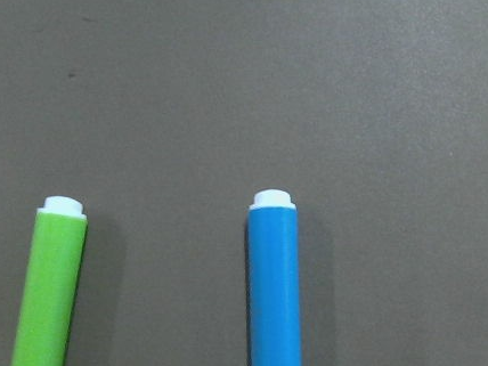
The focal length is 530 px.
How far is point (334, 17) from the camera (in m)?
0.187
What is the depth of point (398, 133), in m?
0.182
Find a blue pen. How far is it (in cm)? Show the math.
Pixel: (271, 219)
Opposite edges: (251, 347), (300, 346)
Apparent size = sqrt((300 - 251)^2 + (347 - 346)^2) = 49 px
Actual size: about 1.5 cm
Depth = focal length * actual size / apparent size = 530 * 1.5 / 49 = 16.2 cm
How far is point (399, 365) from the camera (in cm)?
17.3
